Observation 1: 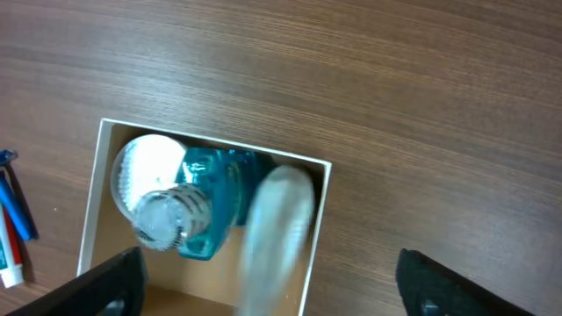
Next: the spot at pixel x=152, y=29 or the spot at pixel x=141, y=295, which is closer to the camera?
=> It looks like the spot at pixel x=141, y=295 is nearer.
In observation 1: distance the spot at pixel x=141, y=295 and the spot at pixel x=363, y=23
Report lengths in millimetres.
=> Roughly 310 millimetres.
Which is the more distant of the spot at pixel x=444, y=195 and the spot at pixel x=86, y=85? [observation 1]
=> The spot at pixel x=86, y=85 is deeper.
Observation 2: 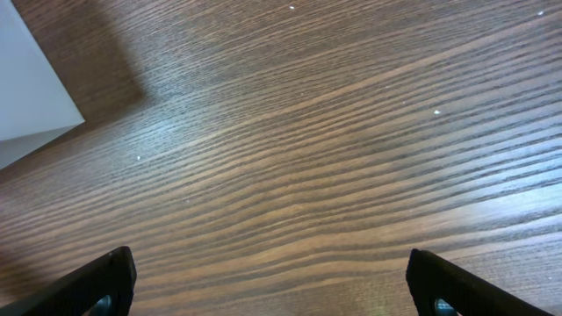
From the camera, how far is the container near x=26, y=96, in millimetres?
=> 190 millimetres, roughly.
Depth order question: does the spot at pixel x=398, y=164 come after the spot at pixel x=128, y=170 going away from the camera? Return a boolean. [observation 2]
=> False
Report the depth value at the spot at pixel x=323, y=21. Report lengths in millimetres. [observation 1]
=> Depth: 305 millimetres.
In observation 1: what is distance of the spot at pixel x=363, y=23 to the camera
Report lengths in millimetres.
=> It's 300 millimetres away.
